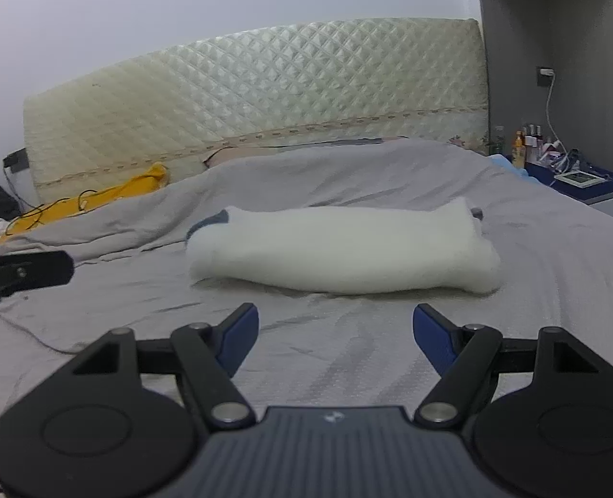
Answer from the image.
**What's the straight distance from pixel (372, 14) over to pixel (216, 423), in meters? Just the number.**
1.24

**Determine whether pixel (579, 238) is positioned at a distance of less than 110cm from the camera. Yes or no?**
Yes.

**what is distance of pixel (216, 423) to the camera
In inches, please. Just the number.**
2

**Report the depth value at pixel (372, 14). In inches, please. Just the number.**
38

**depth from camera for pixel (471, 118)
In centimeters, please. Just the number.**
107

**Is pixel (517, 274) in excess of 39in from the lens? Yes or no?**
No.

